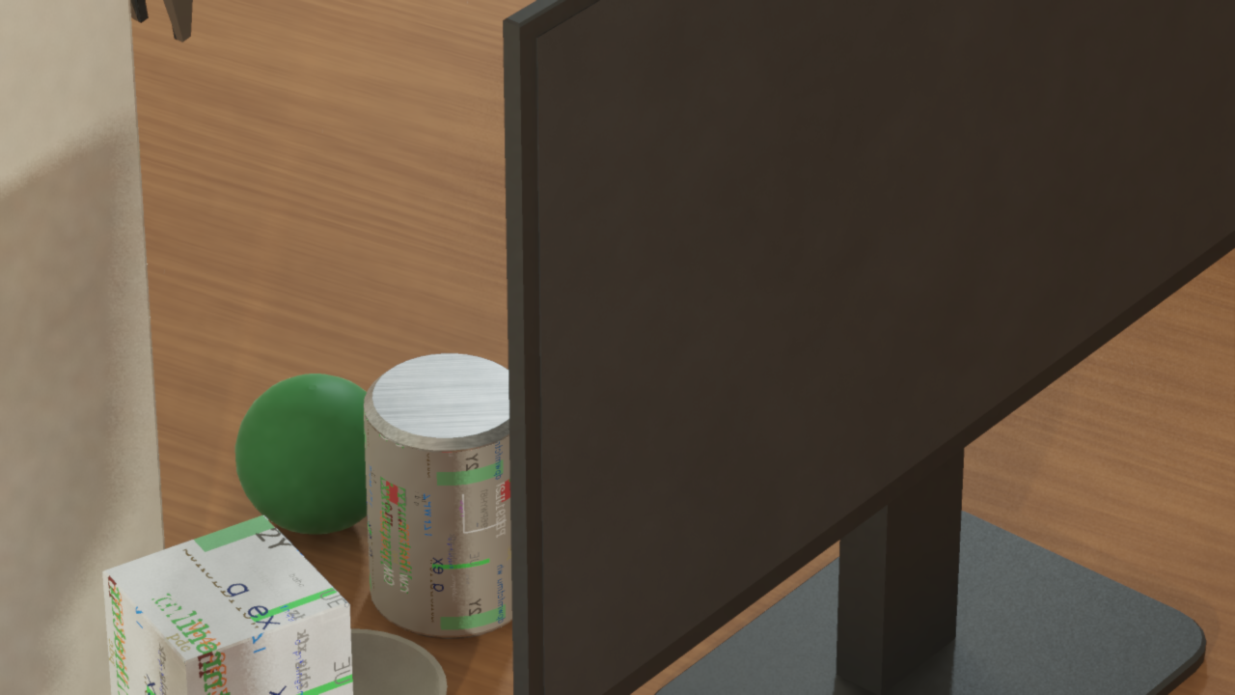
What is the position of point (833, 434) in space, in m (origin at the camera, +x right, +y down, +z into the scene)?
(0.089, 0.036, 2.056)

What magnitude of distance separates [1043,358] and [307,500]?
34.5cm

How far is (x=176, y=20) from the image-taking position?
2.334 m

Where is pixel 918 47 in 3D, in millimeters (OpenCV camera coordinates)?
(120, -120, 1997)

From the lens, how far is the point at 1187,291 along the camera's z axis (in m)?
2.479

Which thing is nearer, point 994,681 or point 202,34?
point 994,681

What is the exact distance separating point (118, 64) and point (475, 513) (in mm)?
296

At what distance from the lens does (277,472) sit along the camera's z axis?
2.265 metres

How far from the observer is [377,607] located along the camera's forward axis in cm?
225.2

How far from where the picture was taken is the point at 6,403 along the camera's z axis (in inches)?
78.77

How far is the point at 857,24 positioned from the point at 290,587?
311 millimetres

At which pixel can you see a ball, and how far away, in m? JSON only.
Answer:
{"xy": [306, 454], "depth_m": 2.261}

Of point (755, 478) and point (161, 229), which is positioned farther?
point (161, 229)

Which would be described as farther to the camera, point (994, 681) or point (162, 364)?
point (162, 364)

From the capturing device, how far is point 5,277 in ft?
6.479

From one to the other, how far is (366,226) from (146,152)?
137mm

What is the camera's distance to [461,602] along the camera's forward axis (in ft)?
7.305

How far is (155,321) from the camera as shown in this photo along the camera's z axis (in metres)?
2.457
